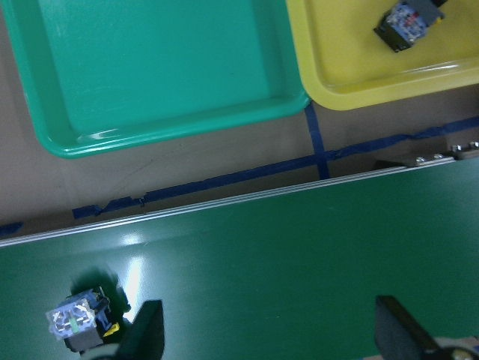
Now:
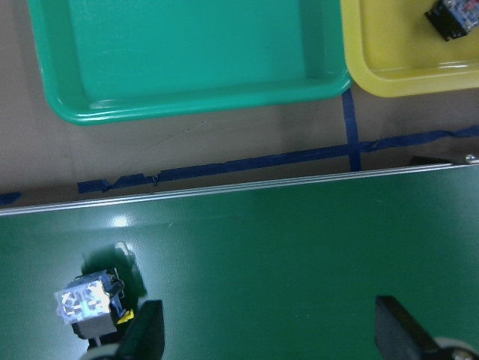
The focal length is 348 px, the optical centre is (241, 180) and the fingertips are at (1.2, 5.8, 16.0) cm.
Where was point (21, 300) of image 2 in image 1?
[17, 321]
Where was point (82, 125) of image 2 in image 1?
[72, 158]
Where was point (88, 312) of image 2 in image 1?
[77, 328]
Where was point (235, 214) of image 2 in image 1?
[209, 229]
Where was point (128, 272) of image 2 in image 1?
[112, 290]
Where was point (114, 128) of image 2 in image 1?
[101, 158]
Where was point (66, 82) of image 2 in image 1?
[55, 121]
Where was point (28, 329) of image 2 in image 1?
[25, 347]
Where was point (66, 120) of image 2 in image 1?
[57, 155]
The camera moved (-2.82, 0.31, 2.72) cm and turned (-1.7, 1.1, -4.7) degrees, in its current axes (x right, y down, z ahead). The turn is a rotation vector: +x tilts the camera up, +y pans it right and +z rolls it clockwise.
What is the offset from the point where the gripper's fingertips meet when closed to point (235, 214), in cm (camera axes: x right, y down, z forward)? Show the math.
Same point in image 1: (209, 229)
Lens distortion: small
With the camera's turn undone = (209, 229) rotated by (1.7, -1.1, 4.7) degrees = (199, 216)
Shift in x = 199 - 235 = -36 px
Pixels from centre = 199 - 241 = -42 px
Depth = (focal length * move right - pixels from centre * move ahead) / shift = (348 * (-2.82) - (-42) * 2.72) / (-36) = (-981.36 - (-114.24)) / (-36) = -867.12 / (-36) = 24.1 cm
Right of the camera = (x - centre x) * depth / focal length = (235 - 241) * 24.1 / 348 = -0.4 cm
Down from the camera = (y - centre y) * depth / focal length = (214 - 180) * 24.1 / 348 = 2.4 cm
Offset = (right, down, depth) - fingertips = (-0.4, 2.4, 24.1) - (1.2, 5.8, 16.0) = (-1.6, -3.4, 8.1) cm
Between the fingers? no
